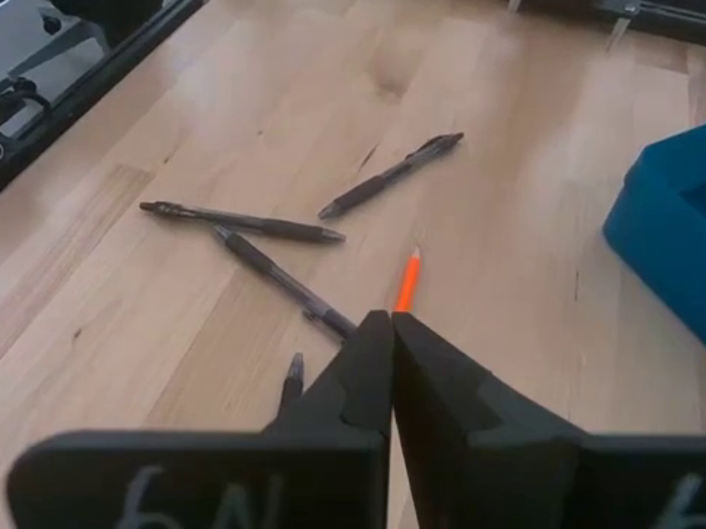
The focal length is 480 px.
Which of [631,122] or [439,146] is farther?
[631,122]

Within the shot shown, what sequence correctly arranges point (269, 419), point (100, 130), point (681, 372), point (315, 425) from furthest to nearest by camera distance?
point (100, 130) > point (681, 372) > point (269, 419) > point (315, 425)

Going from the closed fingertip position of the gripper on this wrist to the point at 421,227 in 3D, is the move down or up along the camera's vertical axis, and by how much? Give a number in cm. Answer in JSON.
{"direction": "up", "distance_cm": 4.4}

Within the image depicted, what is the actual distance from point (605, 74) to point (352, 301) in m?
0.349

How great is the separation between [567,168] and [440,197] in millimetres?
110

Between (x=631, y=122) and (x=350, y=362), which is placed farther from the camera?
(x=631, y=122)

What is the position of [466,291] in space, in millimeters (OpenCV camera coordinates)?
(73, 17, 310)

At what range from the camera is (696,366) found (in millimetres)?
292

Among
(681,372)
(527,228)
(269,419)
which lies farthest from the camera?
(527,228)

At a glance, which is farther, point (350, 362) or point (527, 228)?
point (527, 228)

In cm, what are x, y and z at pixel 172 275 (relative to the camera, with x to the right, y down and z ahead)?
(-11.5, 0.7, 30.0)

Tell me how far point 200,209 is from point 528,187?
0.241 meters

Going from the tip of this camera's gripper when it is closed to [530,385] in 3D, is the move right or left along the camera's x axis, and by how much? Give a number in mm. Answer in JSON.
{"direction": "right", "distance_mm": 95}

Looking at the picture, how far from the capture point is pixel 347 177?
35.9 cm

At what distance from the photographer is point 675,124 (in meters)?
0.417

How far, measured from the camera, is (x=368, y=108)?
1.330ft

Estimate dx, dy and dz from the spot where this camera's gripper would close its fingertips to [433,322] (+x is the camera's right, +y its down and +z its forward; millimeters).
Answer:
(43, 17, 186)

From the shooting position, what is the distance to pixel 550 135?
40.0 cm

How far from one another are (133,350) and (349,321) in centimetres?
12.7

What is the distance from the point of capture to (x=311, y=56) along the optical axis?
1.448 ft

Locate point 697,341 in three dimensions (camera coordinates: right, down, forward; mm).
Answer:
(214, 48, 301)

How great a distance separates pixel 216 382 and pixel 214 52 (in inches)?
12.62

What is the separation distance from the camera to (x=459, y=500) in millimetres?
61

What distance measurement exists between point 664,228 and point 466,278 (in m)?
0.118

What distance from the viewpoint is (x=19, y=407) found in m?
0.247

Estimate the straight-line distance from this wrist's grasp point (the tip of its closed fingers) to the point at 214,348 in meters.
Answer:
0.190

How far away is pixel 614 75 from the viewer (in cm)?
45.3
